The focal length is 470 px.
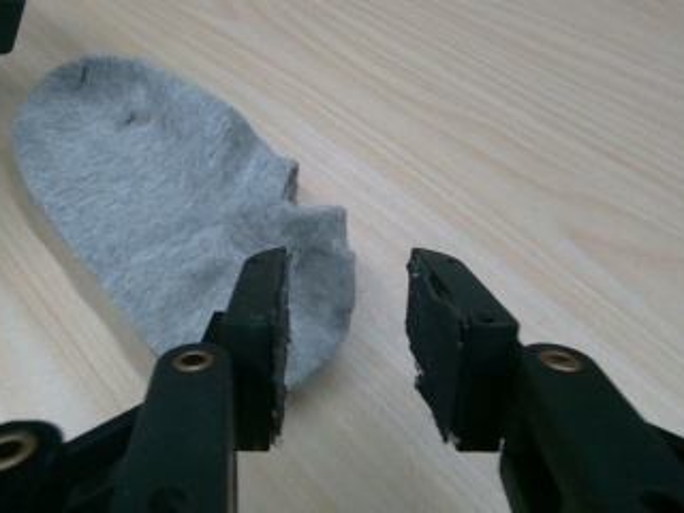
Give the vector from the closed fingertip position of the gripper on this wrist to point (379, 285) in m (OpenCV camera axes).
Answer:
(0.013, 0.004, 0.059)

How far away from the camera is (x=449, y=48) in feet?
0.817

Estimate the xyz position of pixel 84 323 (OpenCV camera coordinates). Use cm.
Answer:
(-9.0, 2.3, 15.5)

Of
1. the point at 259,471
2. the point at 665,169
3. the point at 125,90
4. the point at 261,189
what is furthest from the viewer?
the point at 665,169

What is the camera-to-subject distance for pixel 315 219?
4.99 inches

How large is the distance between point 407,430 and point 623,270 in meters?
0.106

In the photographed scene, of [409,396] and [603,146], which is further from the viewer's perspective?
[603,146]

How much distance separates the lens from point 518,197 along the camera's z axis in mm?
198

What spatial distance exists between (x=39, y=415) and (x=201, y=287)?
0.064 meters

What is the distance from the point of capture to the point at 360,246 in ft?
0.590

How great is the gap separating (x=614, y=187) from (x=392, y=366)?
129 millimetres

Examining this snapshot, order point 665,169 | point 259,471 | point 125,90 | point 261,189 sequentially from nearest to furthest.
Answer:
1. point 259,471
2. point 261,189
3. point 125,90
4. point 665,169

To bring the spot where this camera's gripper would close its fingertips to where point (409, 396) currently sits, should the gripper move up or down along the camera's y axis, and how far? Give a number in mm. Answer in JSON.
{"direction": "down", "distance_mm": 39}

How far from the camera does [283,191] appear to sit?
6.43 inches

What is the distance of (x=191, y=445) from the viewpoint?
53 millimetres

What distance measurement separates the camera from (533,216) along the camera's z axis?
0.194 meters

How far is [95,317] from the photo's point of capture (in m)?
0.156

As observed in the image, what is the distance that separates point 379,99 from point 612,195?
110mm

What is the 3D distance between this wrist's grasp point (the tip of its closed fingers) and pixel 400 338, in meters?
0.057

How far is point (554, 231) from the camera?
0.190 m

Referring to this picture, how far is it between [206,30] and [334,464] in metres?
0.224

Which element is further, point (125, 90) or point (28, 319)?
point (125, 90)

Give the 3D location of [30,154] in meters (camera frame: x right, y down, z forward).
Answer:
(-0.121, -0.040, 0.172)

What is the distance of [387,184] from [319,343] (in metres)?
0.086

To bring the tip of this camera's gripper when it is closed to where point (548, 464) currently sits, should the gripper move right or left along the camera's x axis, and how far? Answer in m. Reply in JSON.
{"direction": "right", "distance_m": 0.025}

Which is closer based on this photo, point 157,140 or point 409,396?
point 409,396

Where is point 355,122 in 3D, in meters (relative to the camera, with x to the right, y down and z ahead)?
(0.006, -0.062, 0.215)
